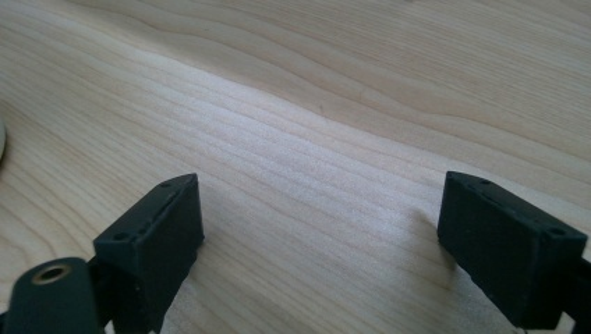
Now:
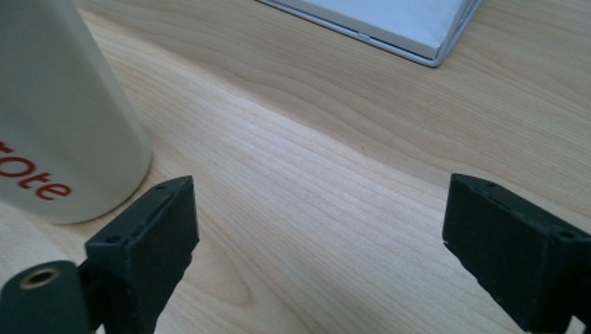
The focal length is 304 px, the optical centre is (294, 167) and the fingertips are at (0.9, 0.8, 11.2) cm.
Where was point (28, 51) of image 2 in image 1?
out of view
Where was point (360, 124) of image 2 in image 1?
[317, 76]
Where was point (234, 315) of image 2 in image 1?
out of view
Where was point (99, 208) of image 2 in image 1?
out of view
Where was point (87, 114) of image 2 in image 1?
out of view
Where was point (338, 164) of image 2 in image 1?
[287, 133]
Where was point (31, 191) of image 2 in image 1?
out of view
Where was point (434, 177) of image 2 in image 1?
[422, 140]
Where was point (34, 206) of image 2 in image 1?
out of view
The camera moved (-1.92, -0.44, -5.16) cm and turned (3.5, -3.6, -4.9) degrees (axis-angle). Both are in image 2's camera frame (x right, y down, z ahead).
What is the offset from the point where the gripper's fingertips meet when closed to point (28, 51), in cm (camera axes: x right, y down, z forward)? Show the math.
In image 1: out of view, so can't triangulate
Depth by eye: about 9.3 cm
Right of the camera = (x - centre x) * depth / focal length = (28 - 294) * 9.3 / 304 = -8.1 cm
Down from the camera = (y - centre y) * depth / focal length = (51 - 167) * 9.3 / 304 = -3.5 cm
Offset = (right, down, depth) - fingertips = (-8.1, -3.5, 9.3) - (0.9, 0.8, 11.2) = (-9.0, -4.3, -1.9) cm
Between the fingers? no
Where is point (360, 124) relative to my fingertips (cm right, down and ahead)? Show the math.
In image 1: (317, 76)
Lens distortion: small
Corrected for the turn = (317, 76) rotated by (-3.5, 3.6, 4.9) degrees = (343, 98)
Parallax in y = 98 - 124 = -26 px
Pixels from centre = 98 - 167 = -69 px
Depth = (focal length * move down - pixels from centre * move ahead) / parallax = (304 * (-0.44) - (-69) * (-5.16)) / (-26) = (-133.76 - 356.04) / (-26) = -489.8 / (-26) = 18.8 cm
Right of the camera = (x - centre x) * depth / focal length = (360 - 294) * 18.8 / 304 = 4.1 cm
Down from the camera = (y - centre y) * depth / focal length = (124 - 167) * 18.8 / 304 = -2.7 cm
Offset = (right, down, depth) - fingertips = (4.1, -2.7, 18.8) - (0.9, 0.8, 11.2) = (3.2, -3.5, 7.6) cm
Between the fingers? no
